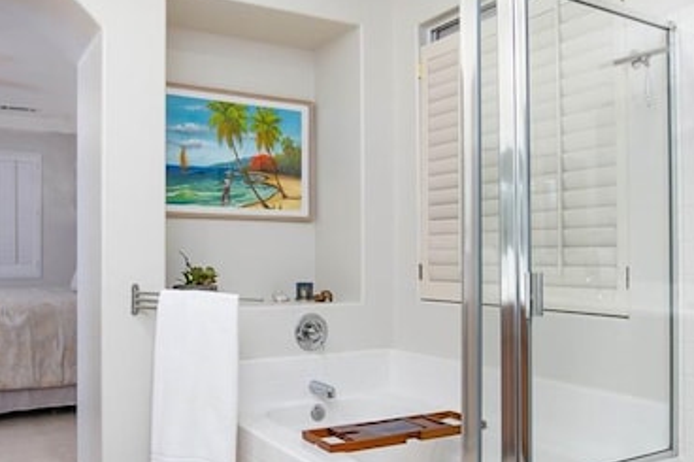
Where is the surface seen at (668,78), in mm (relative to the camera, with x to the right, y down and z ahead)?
(962, -453, 2241)

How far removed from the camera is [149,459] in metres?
2.88

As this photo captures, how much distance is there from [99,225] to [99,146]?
1.06ft

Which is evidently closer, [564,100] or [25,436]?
[564,100]

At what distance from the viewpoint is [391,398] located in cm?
333

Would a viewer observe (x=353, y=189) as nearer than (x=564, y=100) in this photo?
No

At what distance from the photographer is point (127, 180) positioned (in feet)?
9.43

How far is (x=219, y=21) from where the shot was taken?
3.40 m

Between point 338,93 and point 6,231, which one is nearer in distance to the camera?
point 338,93

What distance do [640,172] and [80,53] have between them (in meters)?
2.45

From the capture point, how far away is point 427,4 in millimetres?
3360

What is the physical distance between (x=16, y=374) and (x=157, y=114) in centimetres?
241

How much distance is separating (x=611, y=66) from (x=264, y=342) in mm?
1762

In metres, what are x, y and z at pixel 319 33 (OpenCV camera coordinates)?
(-0.14, -0.96, 3.58)

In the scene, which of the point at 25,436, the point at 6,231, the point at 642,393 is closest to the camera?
the point at 642,393

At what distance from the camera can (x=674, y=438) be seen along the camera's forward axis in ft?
7.07

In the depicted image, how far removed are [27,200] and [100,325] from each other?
5.03m

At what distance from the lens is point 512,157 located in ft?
5.87

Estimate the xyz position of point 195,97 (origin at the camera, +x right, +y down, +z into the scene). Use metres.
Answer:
(-0.73, -0.63, 3.45)

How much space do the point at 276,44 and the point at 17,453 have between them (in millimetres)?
2571

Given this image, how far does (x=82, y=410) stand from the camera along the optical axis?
3.28 metres

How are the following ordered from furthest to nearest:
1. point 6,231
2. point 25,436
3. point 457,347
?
point 6,231 → point 25,436 → point 457,347

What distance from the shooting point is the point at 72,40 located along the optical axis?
10.6 ft
